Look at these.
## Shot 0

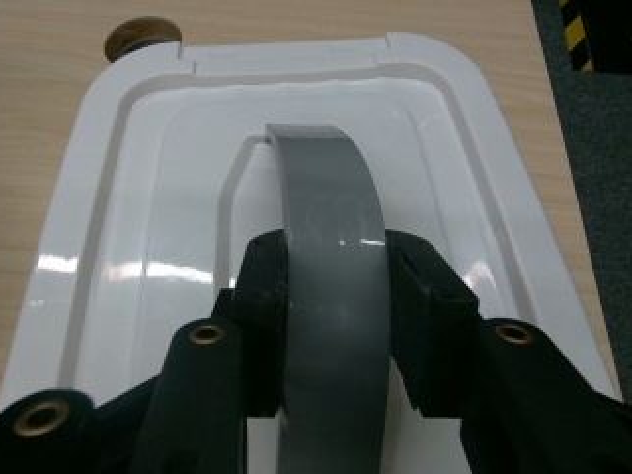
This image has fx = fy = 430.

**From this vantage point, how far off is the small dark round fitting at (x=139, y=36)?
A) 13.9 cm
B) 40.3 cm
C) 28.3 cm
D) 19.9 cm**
C

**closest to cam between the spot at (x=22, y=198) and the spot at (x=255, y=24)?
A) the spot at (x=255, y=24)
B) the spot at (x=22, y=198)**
B

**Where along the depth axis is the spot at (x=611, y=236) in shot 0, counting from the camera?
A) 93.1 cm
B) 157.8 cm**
A

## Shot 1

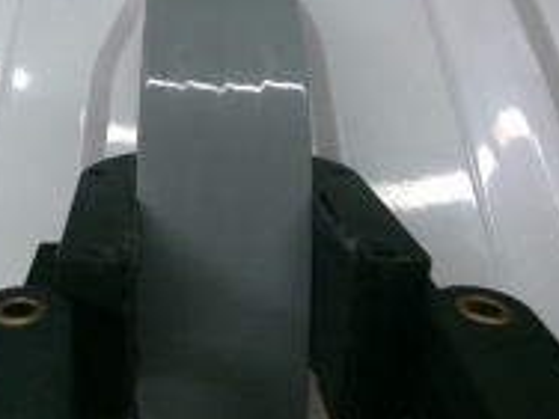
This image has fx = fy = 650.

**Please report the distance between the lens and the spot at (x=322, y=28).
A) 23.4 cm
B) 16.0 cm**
B

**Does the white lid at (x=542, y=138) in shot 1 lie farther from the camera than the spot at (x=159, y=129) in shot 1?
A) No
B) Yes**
B

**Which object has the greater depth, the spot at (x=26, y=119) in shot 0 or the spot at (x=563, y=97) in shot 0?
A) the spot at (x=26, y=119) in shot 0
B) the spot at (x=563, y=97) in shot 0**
B

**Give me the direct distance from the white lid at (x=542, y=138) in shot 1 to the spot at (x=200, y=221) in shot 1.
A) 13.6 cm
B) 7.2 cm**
B

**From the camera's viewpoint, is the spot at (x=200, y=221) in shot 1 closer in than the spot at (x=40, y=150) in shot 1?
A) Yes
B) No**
A

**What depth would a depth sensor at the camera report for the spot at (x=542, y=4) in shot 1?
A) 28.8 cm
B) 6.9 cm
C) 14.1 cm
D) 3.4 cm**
C

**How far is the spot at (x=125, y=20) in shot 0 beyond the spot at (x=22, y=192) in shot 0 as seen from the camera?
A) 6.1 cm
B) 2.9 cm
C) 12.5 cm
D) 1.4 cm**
A

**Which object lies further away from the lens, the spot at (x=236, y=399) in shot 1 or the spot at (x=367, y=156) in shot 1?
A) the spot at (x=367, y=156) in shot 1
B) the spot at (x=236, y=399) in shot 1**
A

